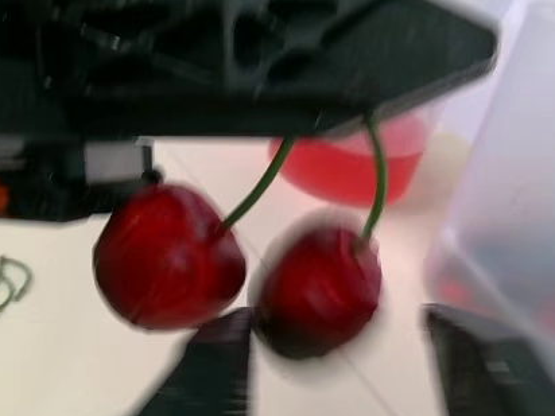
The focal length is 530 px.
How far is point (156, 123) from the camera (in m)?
0.085
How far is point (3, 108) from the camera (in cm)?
7.8
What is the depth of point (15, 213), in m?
0.111
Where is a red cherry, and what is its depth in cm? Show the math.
Pixel: (166, 260)
Edges: (109, 305), (219, 222)
Size in pixels = √((219 - 109)² + (305 - 222)²) = 138 px
Physical size ≈ 2.5 cm
Depth = focal length × physical size / size in pixels = 530 × 2.5 / 138 = 9.6 cm
